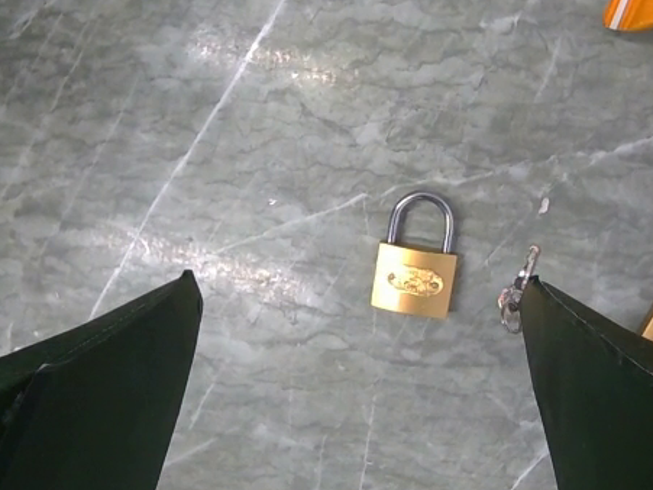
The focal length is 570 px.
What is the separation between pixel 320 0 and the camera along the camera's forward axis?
0.26 metres

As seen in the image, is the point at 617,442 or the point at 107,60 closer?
the point at 617,442

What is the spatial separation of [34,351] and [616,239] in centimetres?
23.4

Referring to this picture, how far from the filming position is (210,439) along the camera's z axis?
1.034 feet

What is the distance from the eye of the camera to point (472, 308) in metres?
0.27

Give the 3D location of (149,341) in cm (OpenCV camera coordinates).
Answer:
(-3.6, 2.0, 12.2)

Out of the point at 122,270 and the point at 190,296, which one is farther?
the point at 122,270

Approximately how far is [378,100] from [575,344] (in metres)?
0.18

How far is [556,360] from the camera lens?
0.379ft

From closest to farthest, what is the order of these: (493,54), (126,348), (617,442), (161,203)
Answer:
1. (617,442)
2. (126,348)
3. (493,54)
4. (161,203)

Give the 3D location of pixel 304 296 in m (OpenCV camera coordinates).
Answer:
(-0.010, 0.025, 0.288)

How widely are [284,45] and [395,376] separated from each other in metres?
0.17

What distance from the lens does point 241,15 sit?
0.891ft

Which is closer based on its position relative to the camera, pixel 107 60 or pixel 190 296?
pixel 190 296

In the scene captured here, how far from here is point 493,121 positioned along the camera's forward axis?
0.826 ft

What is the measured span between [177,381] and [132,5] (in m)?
0.22

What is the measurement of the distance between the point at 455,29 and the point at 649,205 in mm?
118

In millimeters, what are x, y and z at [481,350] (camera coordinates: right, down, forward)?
(75, 51, 271)

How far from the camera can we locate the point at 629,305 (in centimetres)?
25.1

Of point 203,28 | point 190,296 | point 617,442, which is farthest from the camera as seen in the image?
point 203,28

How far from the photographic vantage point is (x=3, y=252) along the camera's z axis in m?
0.33

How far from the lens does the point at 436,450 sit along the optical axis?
286mm

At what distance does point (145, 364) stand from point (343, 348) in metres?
0.18
